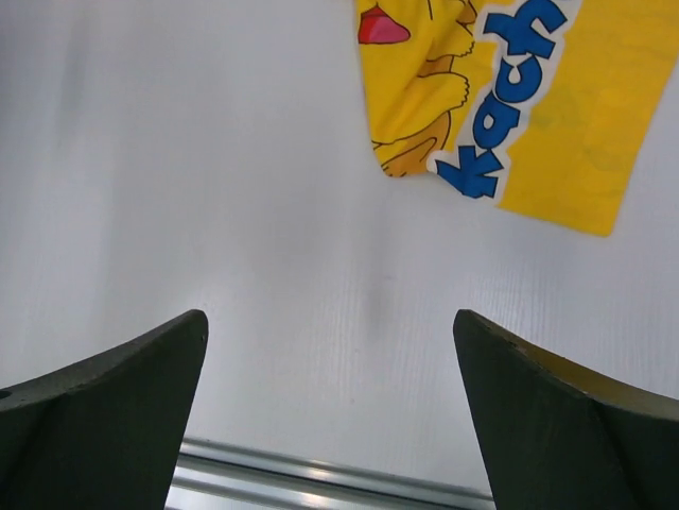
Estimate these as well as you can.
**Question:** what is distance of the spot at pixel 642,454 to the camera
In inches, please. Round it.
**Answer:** Around 2 inches.

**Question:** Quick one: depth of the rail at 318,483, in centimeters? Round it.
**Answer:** Around 37 centimeters.

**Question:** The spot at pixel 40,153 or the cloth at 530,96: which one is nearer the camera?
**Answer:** The cloth at 530,96.

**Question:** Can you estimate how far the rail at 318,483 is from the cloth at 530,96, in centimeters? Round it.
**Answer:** Around 39 centimeters.

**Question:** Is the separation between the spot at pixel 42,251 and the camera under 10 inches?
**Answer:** No.

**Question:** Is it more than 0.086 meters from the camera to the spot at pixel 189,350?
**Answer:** Yes.

